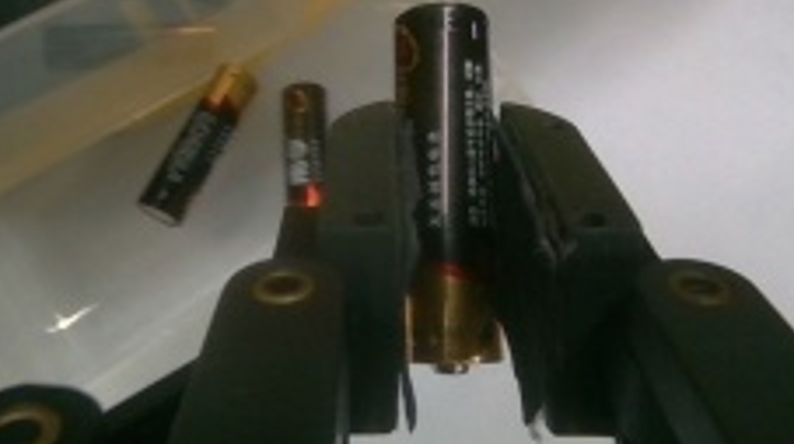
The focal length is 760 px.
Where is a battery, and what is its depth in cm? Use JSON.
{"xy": [201, 141], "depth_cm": 21.7}
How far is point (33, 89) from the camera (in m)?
0.175
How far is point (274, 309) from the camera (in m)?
0.068
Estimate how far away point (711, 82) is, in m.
0.312
